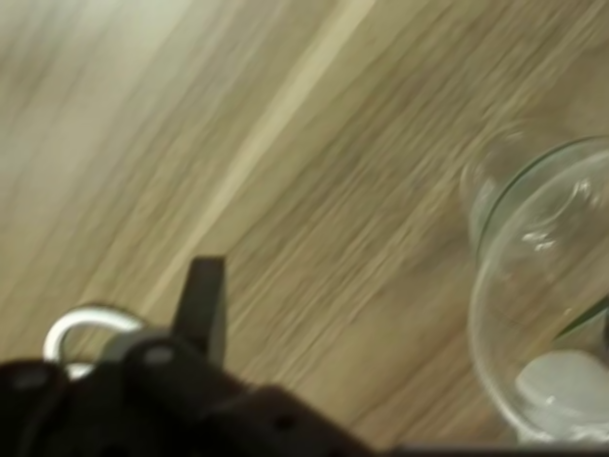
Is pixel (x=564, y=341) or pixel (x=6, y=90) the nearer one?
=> pixel (x=6, y=90)
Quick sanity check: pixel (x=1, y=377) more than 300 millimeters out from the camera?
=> no
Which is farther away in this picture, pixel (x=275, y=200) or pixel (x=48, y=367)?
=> pixel (x=275, y=200)
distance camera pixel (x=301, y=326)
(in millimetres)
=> 317
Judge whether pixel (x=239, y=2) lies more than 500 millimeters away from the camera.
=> no
